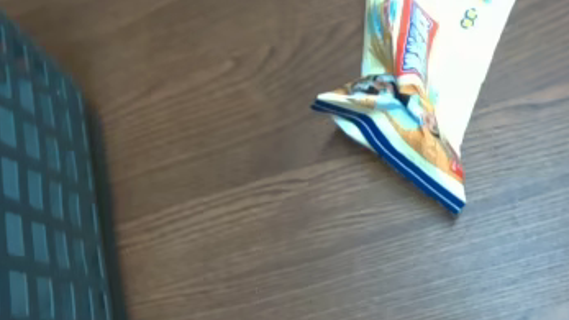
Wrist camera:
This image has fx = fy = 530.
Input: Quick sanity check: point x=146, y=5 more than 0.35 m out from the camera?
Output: Yes.
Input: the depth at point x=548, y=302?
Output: 0.356 m.
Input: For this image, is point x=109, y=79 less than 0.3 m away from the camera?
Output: No.
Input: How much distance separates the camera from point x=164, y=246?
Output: 0.464 m.
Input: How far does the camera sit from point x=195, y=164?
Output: 0.481 m.
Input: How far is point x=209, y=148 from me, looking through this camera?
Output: 0.482 m.
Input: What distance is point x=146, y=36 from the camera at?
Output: 0.546 m.
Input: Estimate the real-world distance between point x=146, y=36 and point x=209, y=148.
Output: 0.142 m.
